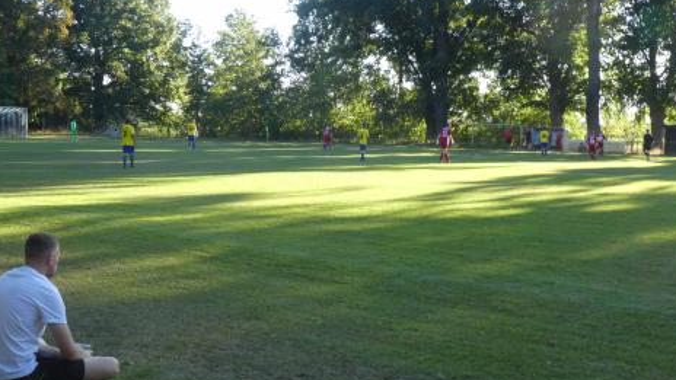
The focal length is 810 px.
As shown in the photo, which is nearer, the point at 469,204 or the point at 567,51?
the point at 469,204

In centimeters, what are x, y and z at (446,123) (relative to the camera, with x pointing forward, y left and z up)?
(6959, -925, 571)

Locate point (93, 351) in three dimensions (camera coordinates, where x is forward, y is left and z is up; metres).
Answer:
(6.64, 2.02, -1.34)

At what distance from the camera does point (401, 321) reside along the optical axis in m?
7.72

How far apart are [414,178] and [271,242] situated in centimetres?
1380

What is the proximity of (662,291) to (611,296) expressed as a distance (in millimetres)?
734

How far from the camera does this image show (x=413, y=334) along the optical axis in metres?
7.26

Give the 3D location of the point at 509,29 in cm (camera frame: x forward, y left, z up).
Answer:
(6612, -1381, 1294)

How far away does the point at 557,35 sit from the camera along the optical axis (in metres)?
62.0

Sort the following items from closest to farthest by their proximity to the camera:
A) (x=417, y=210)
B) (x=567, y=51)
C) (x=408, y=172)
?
(x=417, y=210), (x=408, y=172), (x=567, y=51)

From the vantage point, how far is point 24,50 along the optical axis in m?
74.6

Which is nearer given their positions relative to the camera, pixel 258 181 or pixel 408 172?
pixel 258 181

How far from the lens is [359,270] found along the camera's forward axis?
10.2 meters

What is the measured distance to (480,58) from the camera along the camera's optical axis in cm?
6817

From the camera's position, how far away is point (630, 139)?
69401mm

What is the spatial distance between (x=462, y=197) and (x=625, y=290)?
1030cm

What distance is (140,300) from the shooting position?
839 cm

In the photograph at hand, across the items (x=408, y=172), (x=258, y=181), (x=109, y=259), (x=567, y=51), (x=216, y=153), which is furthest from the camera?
(x=567, y=51)

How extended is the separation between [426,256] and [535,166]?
24780mm

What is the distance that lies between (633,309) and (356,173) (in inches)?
747

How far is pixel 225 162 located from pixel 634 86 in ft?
145

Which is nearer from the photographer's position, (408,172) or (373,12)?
(408,172)

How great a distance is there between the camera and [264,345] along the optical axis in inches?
272
